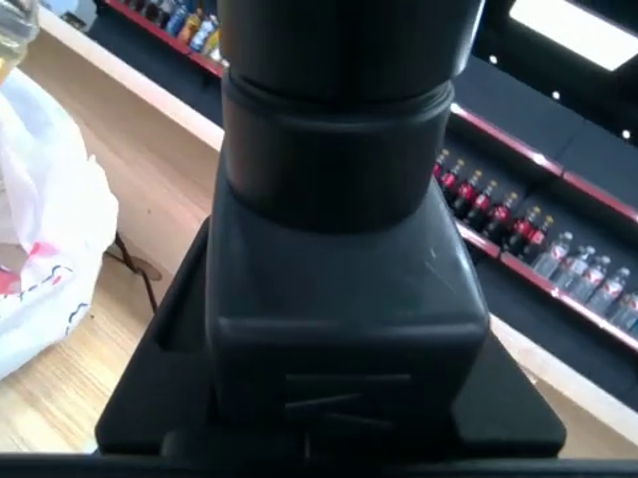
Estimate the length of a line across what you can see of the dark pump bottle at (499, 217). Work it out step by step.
Real size: about 20.6 cm
Edge pixels: (491, 239), (509, 192)
Size in the image = sqrt((509 - 491)^2 + (239 - 192)^2) = 50 px
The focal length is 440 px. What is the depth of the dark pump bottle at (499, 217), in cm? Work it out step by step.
Depth = focal length * real size / size in the image = 440 * 20.6 / 50 = 181.3 cm
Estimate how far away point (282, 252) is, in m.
0.062
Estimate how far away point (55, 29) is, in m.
0.425
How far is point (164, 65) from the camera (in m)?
2.029
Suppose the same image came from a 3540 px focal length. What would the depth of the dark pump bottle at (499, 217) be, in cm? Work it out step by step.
Depth = focal length * real size / size in the image = 3540 * 20.6 / 50 = 1458.5 cm
